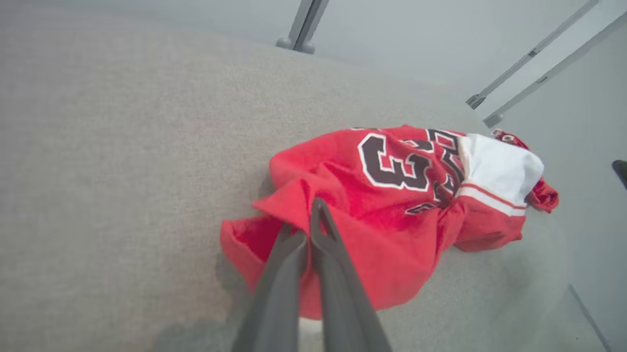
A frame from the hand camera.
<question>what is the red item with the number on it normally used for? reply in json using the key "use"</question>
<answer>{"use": "wearing as a sports top"}</answer>
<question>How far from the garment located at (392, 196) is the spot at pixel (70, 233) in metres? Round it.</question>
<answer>The distance is about 0.21 m.</answer>
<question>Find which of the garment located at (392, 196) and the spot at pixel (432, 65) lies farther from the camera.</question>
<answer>The spot at pixel (432, 65) is farther.</answer>
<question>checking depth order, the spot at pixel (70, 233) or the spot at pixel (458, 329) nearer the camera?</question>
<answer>That would be the spot at pixel (70, 233).</answer>
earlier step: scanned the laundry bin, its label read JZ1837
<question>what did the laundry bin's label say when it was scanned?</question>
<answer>JZ1837</answer>
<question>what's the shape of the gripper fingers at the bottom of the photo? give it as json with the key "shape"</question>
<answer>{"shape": "long and tapered"}</answer>
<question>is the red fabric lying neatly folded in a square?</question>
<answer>no, it's crumpled</answer>
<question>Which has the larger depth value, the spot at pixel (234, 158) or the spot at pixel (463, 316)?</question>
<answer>The more distant is the spot at pixel (463, 316).</answer>
